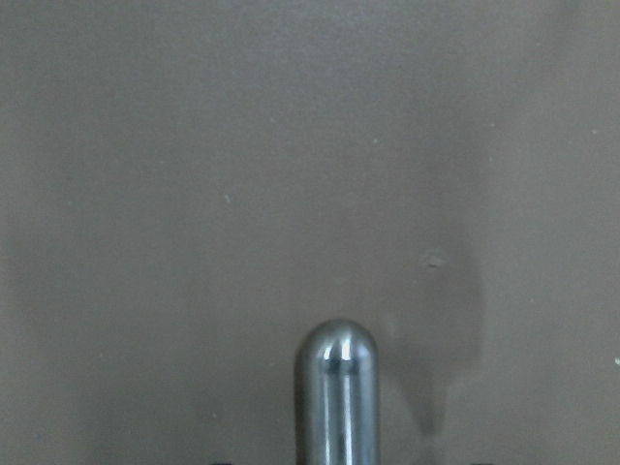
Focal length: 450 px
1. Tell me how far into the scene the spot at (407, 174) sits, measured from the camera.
Looks like 0.151 metres.
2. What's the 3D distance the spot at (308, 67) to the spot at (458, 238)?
0.077 metres or so.
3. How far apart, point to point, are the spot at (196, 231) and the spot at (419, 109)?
I get 0.084 metres.
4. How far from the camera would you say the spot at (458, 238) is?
Depth: 0.155 metres.
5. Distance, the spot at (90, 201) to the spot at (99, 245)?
0.015 metres or so.
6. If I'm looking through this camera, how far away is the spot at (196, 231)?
I'd say 0.148 metres.
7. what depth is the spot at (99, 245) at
The depth is 0.146 metres.
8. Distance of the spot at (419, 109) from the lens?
About 0.148 metres.
